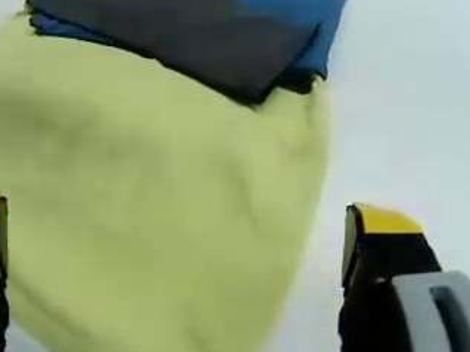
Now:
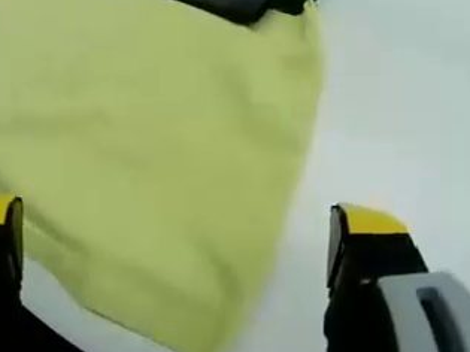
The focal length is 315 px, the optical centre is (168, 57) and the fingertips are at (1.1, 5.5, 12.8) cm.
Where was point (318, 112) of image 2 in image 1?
[321, 195]
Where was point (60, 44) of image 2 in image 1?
[56, 113]
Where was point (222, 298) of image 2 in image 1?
out of view
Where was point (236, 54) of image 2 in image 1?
[239, 139]
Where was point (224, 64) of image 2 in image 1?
[225, 151]
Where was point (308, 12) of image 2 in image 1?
[316, 92]
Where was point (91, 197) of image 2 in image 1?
[86, 282]
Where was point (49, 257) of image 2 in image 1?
[45, 332]
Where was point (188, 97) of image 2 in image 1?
[186, 187]
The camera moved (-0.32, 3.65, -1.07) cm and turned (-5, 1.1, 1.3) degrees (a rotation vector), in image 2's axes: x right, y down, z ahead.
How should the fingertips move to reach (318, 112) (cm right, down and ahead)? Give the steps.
Same point in image 1: (321, 195)
Lens distortion: too large to triangulate
Depth by eye ≈ 16.8 cm
Right of the camera ≈ 8.8 cm
Down from the camera ≈ 3.2 cm
Offset = (right, down, depth) − fingertips = (8.8, 3.2, 16.8) − (1.1, 5.5, 12.8) = (7.7, -2.3, 4.0) cm
If I closed now, would that point be between the fingertips? no
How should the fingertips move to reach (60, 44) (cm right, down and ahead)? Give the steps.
Same point in image 1: (56, 113)
Lens distortion: too large to triangulate
Depth by eye ≈ 24.6 cm
Right of the camera ≈ -8.8 cm
Down from the camera ≈ -1.1 cm
Offset = (right, down, depth) − fingertips = (-8.8, -1.1, 24.6) − (1.1, 5.5, 12.8) = (-9.9, -6.6, 11.8) cm
If I closed now, would that point be between the fingertips? no
